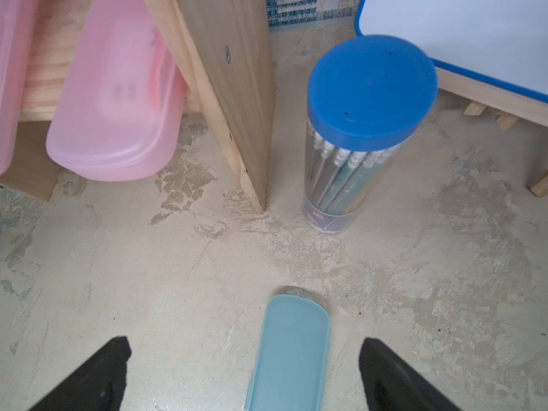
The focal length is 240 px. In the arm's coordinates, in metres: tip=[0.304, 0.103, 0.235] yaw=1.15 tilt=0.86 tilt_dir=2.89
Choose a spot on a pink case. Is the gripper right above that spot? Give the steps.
Pink case: pixel (116, 122)
Going straight down, the gripper lands at: (278, 332)
Gap right in the picture: about -0.069 m
Gap up in the picture: about 0.104 m
Picture right, in the arm's axes = (cos(yaw), sin(yaw)) = (cos(1.15), sin(1.15)) = (0.408, 0.913)
Picture up, in the arm's axes = (-sin(yaw), cos(yaw)) = (-0.913, 0.408)
Move = gap right * picture right + gap up * picture up = -0.069 * (0.408, 0.913) + 0.104 * (-0.913, 0.408) = (-0.123, -0.021) m
Target = tip + move = (0.304, 0.103) + (-0.123, -0.021) = (0.181, 0.082) m
Distance to move = sqrt((-0.123)^2 + (-0.021)^2) = 0.125 m
Lined up (within 0.02 m)? 0.125 >= 0.02, so no
